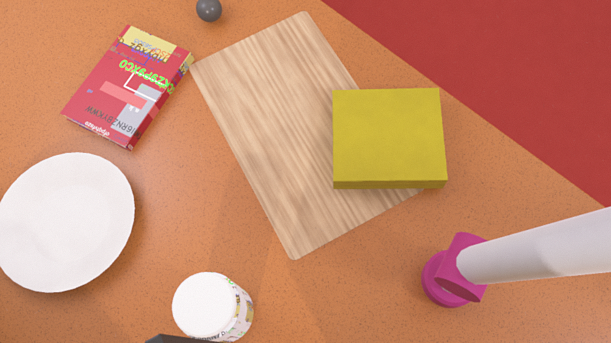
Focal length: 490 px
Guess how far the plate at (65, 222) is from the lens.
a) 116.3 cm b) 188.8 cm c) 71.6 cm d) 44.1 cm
c) 71.6 cm
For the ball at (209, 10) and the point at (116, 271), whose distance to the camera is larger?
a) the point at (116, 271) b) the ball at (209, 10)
b) the ball at (209, 10)
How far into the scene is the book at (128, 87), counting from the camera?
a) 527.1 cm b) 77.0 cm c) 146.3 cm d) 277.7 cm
b) 77.0 cm
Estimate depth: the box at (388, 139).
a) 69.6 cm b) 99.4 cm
a) 69.6 cm
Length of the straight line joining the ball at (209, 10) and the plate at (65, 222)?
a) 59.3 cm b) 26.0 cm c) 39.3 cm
c) 39.3 cm
